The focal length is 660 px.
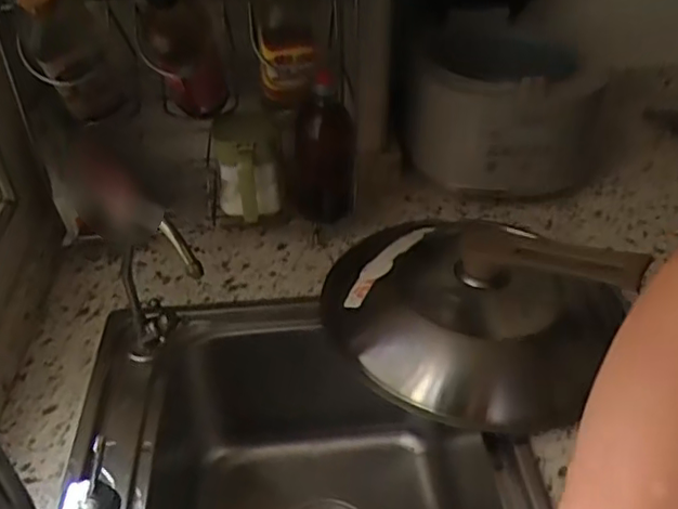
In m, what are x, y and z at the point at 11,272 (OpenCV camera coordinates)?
(-0.336, 0.018, 0.681)

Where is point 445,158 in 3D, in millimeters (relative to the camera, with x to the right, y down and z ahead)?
(134, -120, 834)

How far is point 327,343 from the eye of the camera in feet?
2.303

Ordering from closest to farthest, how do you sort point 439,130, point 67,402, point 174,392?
point 67,402 → point 174,392 → point 439,130

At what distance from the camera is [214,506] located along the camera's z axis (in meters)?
0.782

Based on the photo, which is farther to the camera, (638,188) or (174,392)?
(638,188)

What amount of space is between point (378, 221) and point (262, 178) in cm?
17.1

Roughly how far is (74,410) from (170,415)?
129 millimetres

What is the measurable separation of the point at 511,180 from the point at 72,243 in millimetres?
535

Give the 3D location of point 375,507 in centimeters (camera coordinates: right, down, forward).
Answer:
(4.7, 33.1, 86.8)

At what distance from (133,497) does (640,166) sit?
30.91 inches

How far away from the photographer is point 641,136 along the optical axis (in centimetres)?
97.6

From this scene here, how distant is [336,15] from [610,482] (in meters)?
0.559

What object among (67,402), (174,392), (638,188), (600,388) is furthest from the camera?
(638,188)

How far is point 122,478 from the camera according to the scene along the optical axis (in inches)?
22.41

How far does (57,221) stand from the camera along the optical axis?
0.739m

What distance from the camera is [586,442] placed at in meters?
0.298

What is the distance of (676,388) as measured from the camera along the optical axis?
0.940 ft

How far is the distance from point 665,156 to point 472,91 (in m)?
0.380

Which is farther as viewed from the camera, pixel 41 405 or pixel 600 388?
pixel 41 405

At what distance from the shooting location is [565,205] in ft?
2.790

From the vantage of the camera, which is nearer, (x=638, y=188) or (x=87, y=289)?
(x=87, y=289)

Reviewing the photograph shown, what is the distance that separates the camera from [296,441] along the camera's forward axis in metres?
0.776
